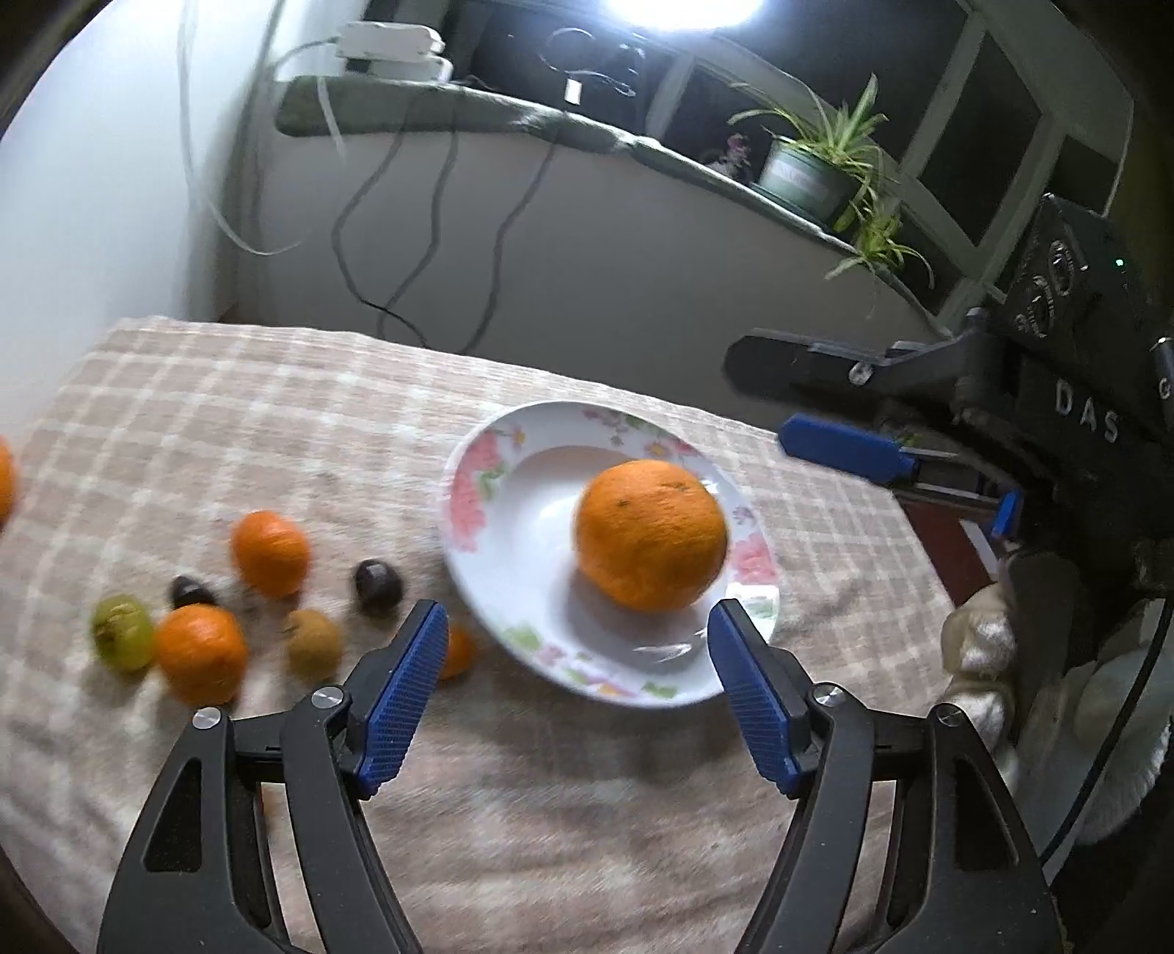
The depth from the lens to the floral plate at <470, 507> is 19.9 centimeters.
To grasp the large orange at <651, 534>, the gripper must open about 6.7 centimeters.
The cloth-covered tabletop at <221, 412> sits 20.5 centimeters from the camera.
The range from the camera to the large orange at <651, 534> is 18.0 centimeters.
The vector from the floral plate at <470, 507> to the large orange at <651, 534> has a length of 8.1 centimeters.
